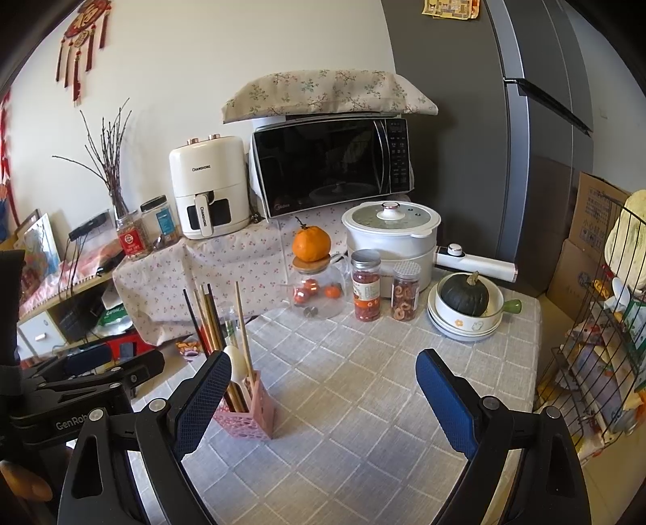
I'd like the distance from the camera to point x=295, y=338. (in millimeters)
517
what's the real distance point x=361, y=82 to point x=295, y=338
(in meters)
0.667
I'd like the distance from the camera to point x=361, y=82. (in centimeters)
49.4
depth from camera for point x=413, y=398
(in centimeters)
36.2
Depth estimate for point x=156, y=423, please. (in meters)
0.059
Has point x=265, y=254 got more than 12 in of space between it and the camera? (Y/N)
Y
